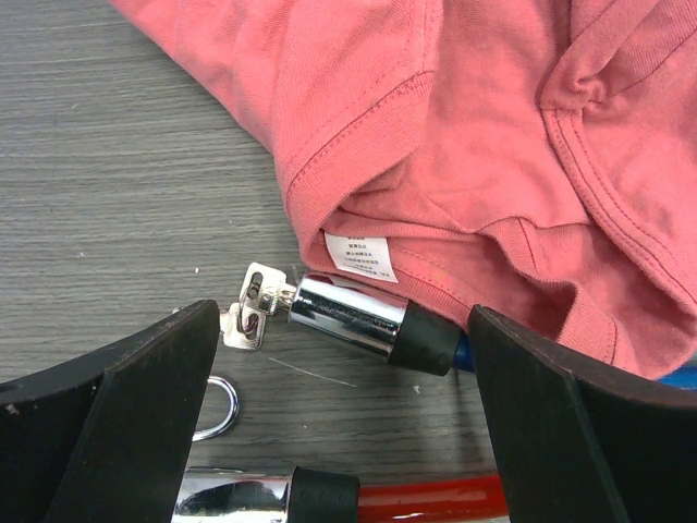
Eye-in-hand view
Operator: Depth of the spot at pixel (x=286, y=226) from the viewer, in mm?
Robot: 188 millimeters
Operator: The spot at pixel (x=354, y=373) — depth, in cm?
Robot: 16.6 centimeters
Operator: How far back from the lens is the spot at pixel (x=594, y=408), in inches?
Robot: 2.9 inches
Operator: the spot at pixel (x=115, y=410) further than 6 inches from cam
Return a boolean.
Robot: False
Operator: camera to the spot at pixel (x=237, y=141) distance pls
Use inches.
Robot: 8.1 inches
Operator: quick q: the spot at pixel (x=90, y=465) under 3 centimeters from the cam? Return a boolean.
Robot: False
